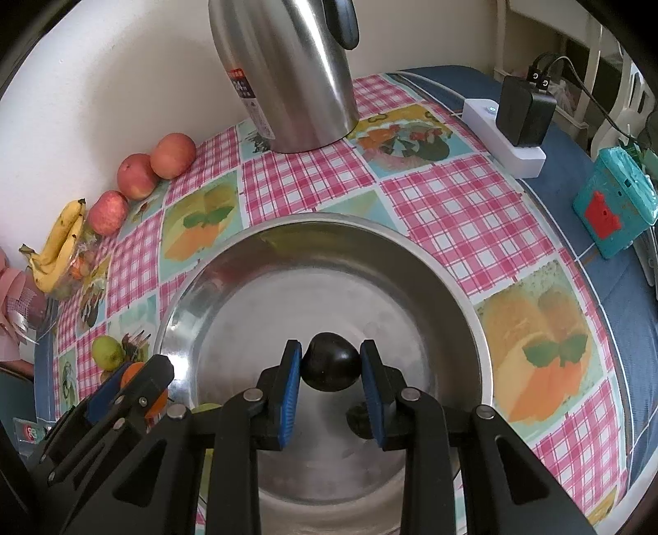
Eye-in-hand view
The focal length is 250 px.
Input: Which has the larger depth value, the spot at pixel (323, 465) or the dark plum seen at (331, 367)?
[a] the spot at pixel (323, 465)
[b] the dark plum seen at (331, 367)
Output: a
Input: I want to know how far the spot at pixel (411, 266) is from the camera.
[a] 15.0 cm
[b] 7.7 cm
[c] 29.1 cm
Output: a
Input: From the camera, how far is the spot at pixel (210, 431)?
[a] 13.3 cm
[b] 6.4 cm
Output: b
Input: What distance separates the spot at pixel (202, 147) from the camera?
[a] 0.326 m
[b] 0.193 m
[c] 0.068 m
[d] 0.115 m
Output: a
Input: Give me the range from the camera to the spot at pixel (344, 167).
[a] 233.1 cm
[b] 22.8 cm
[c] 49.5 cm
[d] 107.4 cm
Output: b
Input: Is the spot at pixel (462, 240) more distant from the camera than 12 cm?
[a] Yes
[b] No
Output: a
